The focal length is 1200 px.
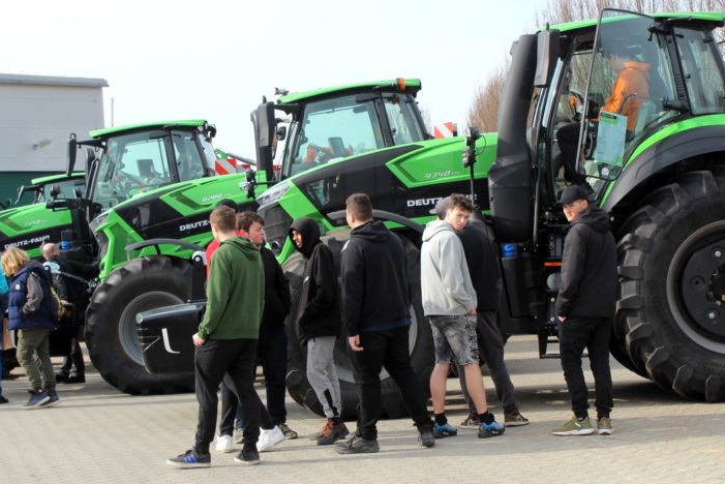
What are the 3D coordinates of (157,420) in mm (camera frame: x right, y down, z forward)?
(-1837, 1600, 10801)

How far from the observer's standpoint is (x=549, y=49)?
30.9 ft

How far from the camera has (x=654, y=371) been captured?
9385 mm

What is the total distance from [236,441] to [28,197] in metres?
14.1

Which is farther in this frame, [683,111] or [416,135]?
[416,135]

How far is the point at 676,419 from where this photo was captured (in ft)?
29.8

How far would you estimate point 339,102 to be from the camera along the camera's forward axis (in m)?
12.1

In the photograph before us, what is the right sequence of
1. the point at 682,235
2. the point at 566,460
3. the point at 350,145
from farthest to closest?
1. the point at 350,145
2. the point at 682,235
3. the point at 566,460

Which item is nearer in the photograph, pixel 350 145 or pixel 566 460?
pixel 566 460

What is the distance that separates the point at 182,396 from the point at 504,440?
4.80 metres

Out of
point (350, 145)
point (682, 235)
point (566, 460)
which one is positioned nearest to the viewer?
point (566, 460)

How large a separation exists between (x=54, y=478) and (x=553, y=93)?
16.3 ft

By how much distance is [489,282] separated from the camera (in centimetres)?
899

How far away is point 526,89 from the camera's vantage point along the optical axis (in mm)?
9707

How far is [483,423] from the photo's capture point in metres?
8.83

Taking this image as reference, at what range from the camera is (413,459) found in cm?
812

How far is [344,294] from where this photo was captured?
8287 mm

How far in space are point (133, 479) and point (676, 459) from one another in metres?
3.53

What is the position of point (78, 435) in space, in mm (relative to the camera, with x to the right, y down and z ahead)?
(-2392, 1631, 10131)

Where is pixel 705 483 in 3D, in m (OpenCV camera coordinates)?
(1.97, 1.39, 6.91)

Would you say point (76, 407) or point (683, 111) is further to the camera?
point (76, 407)

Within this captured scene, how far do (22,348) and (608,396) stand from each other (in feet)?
20.3

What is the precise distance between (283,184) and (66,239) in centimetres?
673
